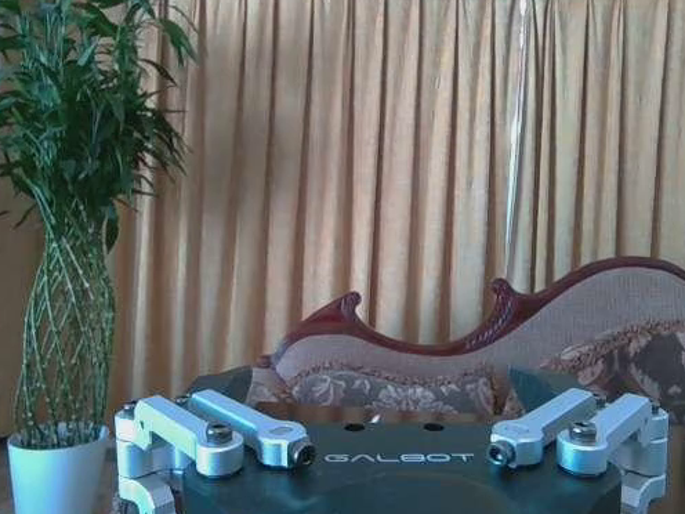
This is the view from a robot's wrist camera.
Please tell me the depth of the spot at (560, 306) as seen from the camera.
A: 1.00m
B: 0.49m
C: 0.24m
D: 2.01m
D
please estimate depth for the spot at (535, 151)
A: 4.65m
B: 2.56m
B
From where this photo was taken, how far away is the spot at (488, 138)?
A: 3.62m
B: 2.55m
B
I'd like to know which is nearer the camera: the spot at (58, 434) or the spot at (275, 82).
A: the spot at (58, 434)
B: the spot at (275, 82)
A
Can you estimate how far the spot at (535, 151) is from the spot at (560, 306)?
A: 2.78m
B: 1.56m
C: 4.94m
D: 0.88m
D
Is the spot at (584, 351) at a shallower depth than the spot at (635, 105)?
A: Yes
B: No
A
